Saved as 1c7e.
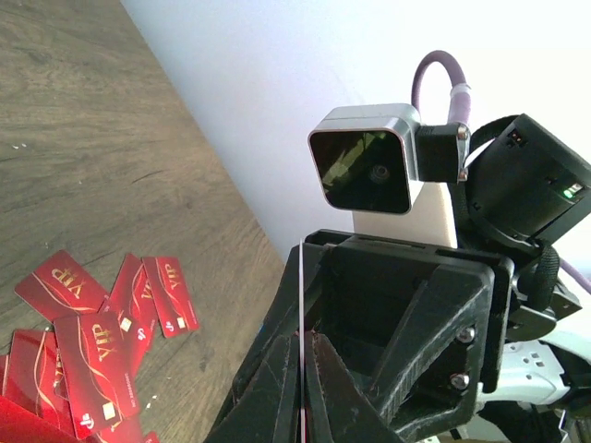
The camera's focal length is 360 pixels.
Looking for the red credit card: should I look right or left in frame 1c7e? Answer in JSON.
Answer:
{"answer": "left"}
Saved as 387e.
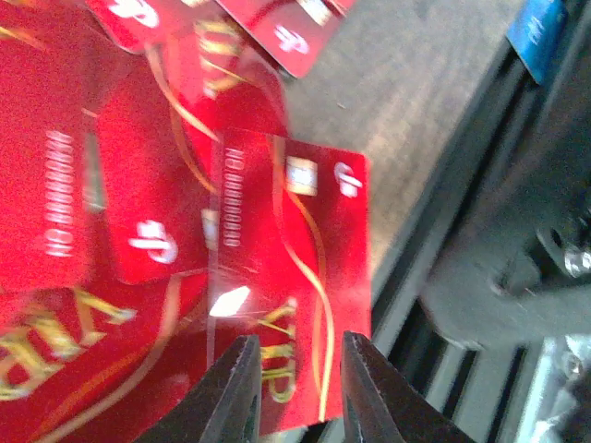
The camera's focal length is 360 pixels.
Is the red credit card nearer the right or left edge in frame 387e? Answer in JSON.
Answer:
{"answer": "left"}
